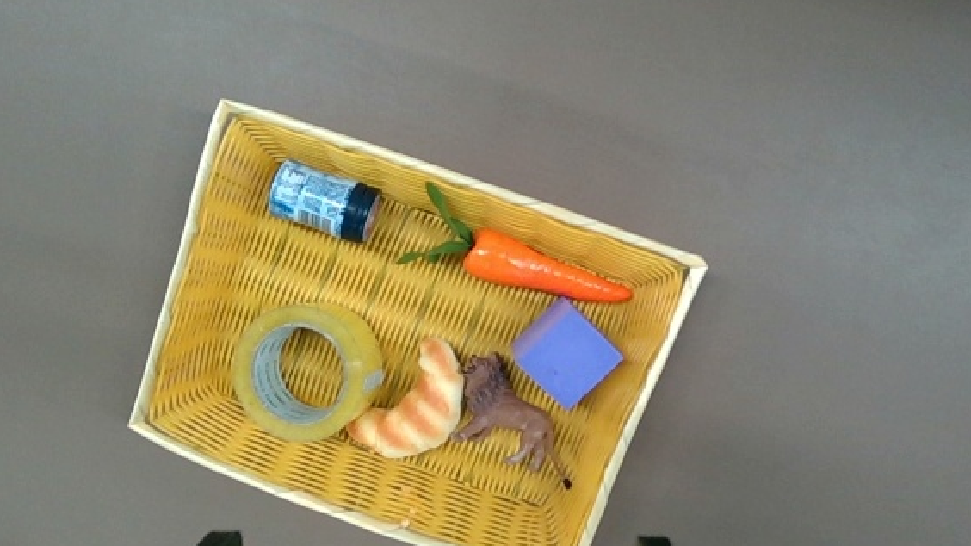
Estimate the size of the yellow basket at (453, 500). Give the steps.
True size ≈ 38.3 cm
Edge pixels: (174, 270), (634, 426)
Size in pixels = √((634 − 174)² + (426 − 270)²) = 486 px
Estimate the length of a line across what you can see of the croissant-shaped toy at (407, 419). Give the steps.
True size ≈ 10.2 cm
Edge pixels: (379, 452), (459, 361)
Size in pixels = √((459 − 379)² + (452 − 361)²) = 121 px
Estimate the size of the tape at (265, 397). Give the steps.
True size ≈ 12.0 cm
Edge pixels: (233, 373), (383, 373)
Size in pixels = 383 − 233 = 150 px
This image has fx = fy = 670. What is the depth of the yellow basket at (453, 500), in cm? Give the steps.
Distance = focal length × true size / size in pixels = 670 × 38.3 / 486 = 52.8 cm
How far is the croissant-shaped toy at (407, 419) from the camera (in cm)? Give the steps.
Distance = focal length × true size / size in pixels = 670 × 10.2 / 121 = 56.5 cm
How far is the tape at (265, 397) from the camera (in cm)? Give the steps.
Distance = focal length × true size / size in pixels = 670 × 12.0 / 150 = 53.6 cm
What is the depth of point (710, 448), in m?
0.594
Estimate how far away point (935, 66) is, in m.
0.547
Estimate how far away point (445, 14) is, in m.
0.549
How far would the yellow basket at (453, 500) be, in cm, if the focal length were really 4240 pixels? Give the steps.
Distance = focal length × true size / size in pixels = 4240 × 38.3 / 486 = 334.1 cm
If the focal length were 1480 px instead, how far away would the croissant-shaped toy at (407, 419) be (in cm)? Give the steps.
Distance = focal length × true size / size in pixels = 1480 × 10.2 / 121 = 124.8 cm
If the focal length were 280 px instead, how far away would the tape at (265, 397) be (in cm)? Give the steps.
Distance = focal length × true size / size in pixels = 280 × 12.0 / 150 = 22.4 cm
